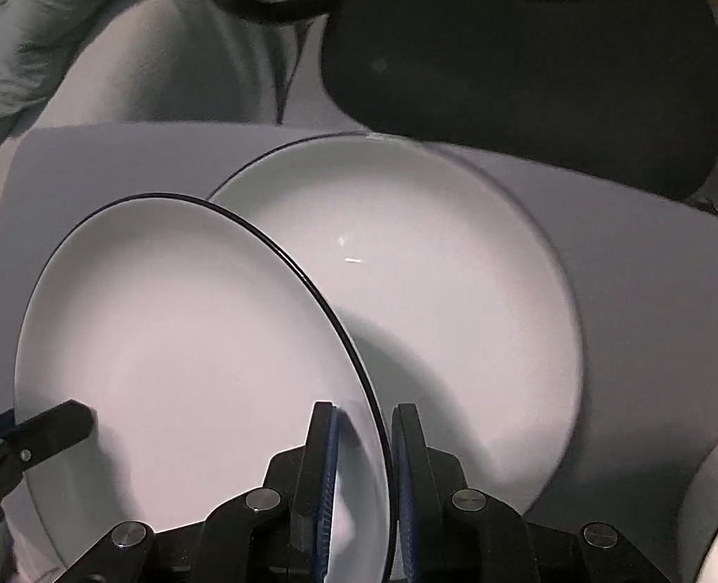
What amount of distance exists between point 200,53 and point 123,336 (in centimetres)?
78.9

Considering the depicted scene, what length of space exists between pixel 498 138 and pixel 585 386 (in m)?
0.314

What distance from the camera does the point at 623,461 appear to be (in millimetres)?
152

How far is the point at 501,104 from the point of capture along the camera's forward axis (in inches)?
15.43

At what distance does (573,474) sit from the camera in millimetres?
159

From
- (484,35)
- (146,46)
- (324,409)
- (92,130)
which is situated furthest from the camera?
(146,46)

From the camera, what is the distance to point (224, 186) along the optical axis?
0.547 feet

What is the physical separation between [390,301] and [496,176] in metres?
0.070

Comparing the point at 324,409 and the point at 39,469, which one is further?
the point at 39,469

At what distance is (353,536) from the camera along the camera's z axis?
10.4 centimetres

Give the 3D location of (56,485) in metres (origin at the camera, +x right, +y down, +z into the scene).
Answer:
(-0.127, 0.079, 0.136)

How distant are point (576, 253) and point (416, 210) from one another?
70 mm

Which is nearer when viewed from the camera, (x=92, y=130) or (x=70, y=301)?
(x=70, y=301)

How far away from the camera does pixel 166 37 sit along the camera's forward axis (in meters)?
0.641

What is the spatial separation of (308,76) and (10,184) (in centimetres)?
83.7

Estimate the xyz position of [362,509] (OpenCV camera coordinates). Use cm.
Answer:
(0.1, 5.7, 10.5)

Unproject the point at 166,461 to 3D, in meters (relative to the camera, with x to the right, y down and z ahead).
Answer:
(-0.069, 0.060, 0.137)

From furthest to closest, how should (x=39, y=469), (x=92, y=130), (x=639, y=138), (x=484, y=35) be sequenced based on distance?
(x=484, y=35), (x=639, y=138), (x=92, y=130), (x=39, y=469)

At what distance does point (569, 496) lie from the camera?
158mm

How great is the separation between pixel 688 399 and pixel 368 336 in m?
0.145

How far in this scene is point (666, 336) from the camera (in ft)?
0.491

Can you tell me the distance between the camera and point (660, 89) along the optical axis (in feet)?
1.099

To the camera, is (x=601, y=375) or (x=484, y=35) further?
(x=484, y=35)
